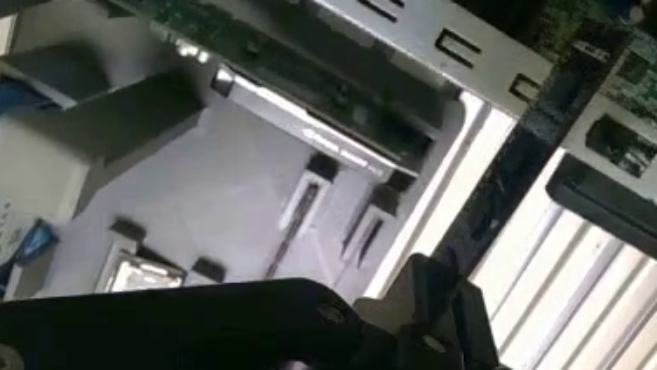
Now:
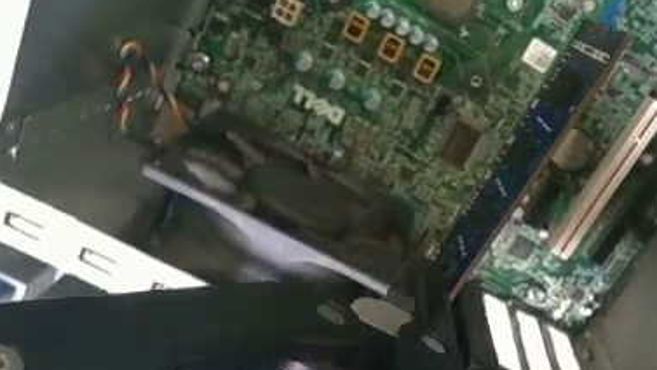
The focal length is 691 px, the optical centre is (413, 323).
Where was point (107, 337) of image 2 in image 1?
on the gripper
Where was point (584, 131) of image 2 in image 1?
out of view
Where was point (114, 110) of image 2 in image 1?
out of view
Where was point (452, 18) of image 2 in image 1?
out of view
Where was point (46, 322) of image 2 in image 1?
on the gripper
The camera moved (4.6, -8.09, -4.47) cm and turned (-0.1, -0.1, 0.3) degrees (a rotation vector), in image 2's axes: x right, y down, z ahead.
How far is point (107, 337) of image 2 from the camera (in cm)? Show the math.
In image 1: it moves with the camera, so can't triangulate
Estimated depth: about 8.3 cm
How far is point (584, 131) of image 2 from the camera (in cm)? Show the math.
In image 1: out of view, so can't triangulate
Estimated depth: about 33.8 cm
